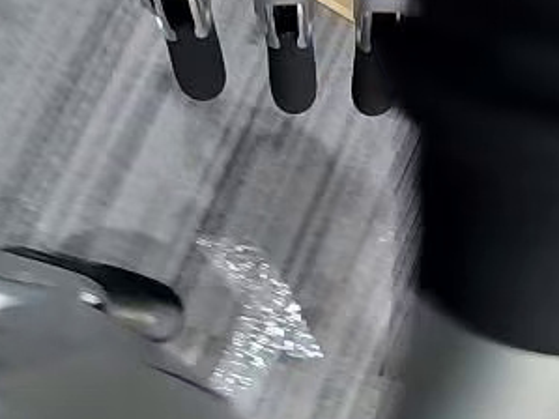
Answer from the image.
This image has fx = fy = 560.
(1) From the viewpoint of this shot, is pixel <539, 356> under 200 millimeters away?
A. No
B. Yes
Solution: B.
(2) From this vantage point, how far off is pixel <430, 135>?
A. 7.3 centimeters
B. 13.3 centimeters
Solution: A.
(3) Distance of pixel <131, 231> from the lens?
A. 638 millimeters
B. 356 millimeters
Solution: A.
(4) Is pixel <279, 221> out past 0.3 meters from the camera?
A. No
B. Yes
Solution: B.
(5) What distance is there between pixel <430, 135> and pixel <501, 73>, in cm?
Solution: 1.3 centimeters.
